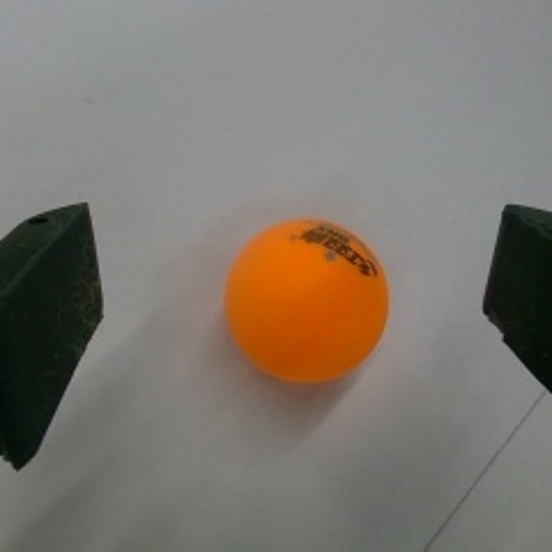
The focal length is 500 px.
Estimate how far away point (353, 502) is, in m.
0.127
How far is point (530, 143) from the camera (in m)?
0.180
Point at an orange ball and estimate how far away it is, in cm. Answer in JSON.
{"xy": [307, 302], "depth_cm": 10.8}
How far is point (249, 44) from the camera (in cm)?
17.7
